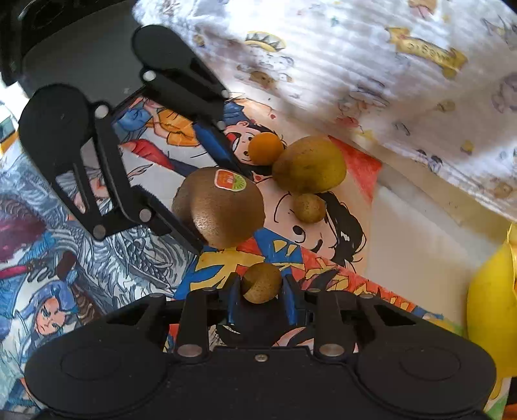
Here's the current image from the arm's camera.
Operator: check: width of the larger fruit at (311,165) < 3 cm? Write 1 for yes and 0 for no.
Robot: 0
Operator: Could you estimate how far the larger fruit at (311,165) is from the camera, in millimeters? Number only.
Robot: 197
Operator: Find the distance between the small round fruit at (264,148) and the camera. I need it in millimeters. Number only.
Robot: 220
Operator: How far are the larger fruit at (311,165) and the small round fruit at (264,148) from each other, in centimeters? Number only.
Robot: 5.0
